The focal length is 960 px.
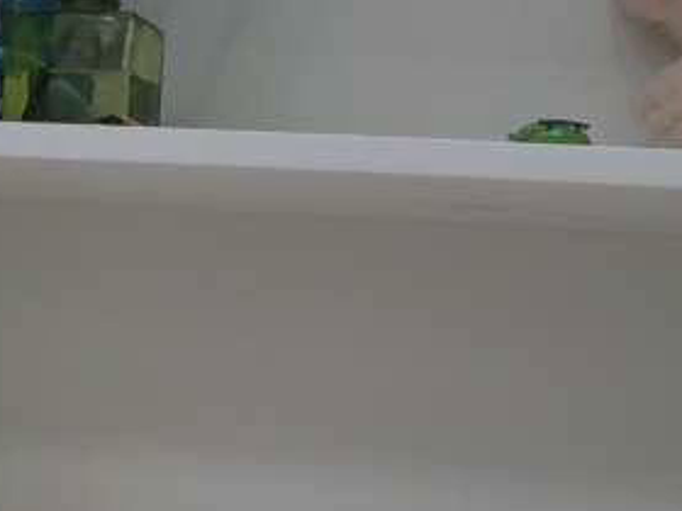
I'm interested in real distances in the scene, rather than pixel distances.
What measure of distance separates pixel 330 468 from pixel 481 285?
17.6 centimetres

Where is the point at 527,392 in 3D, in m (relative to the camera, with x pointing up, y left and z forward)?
(-0.100, -0.135, 0.688)

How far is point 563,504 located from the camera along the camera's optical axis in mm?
680

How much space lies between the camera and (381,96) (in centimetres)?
71.7

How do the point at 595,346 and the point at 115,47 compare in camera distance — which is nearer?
the point at 115,47

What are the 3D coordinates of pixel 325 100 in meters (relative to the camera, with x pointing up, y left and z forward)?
(0.112, 0.012, 0.723)

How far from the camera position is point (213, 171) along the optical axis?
0.510 metres

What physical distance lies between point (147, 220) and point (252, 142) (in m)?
0.279

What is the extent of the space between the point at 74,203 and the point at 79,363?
0.404ft

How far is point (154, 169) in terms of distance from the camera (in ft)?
1.683

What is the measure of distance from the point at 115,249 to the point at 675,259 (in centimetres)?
41.4

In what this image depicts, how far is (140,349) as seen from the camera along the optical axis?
73.2 centimetres

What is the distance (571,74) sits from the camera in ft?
2.287

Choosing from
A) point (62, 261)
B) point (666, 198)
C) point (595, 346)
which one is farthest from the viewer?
point (62, 261)

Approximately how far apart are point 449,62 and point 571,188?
256 mm

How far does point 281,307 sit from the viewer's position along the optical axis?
71.7 cm

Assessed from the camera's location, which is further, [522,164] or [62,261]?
[62,261]

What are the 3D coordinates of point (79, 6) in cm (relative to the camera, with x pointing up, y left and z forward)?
(15.6, 16.5, 62.6)

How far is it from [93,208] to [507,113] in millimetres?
318

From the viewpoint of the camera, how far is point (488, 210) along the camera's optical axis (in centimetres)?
58.8

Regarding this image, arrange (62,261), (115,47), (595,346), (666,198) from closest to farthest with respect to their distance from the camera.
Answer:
1. (666,198)
2. (115,47)
3. (595,346)
4. (62,261)

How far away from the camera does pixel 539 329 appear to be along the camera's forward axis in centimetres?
69.0
